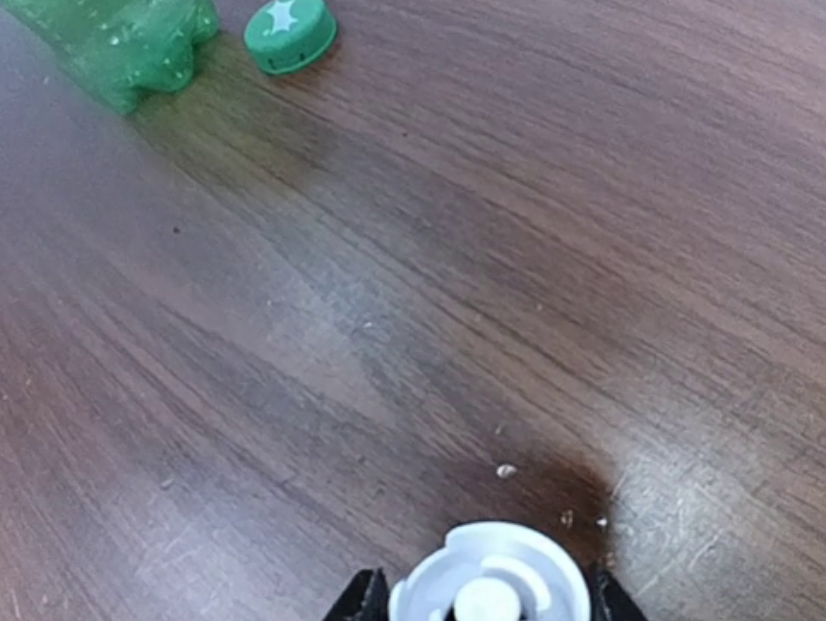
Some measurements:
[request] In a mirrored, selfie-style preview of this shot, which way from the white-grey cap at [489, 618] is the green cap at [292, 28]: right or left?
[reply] Right.
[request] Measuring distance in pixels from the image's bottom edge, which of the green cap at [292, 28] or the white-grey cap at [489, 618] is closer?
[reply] The white-grey cap.
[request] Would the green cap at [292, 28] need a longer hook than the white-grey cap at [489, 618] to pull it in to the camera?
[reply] Yes.
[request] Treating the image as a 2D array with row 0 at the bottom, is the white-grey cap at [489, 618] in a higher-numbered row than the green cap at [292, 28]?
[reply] No.
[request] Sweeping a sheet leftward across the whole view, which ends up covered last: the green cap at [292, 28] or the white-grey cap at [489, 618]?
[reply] The green cap.
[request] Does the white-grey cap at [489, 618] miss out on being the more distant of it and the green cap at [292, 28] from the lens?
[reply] Yes.
